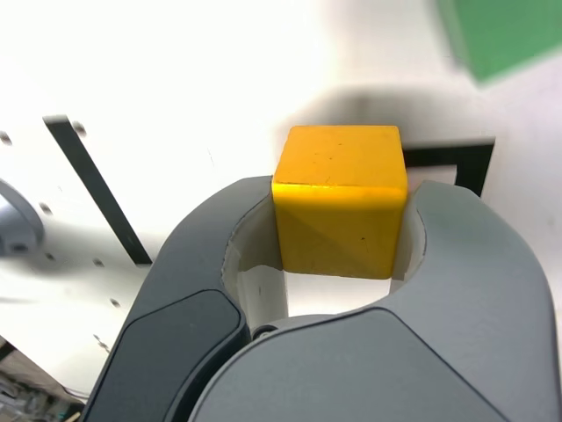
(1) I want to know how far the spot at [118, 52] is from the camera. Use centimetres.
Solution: 19.6 centimetres
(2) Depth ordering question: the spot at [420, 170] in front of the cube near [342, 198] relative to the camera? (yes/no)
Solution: no
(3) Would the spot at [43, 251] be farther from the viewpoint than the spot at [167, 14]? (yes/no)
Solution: yes
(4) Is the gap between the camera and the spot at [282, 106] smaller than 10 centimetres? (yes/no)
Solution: no
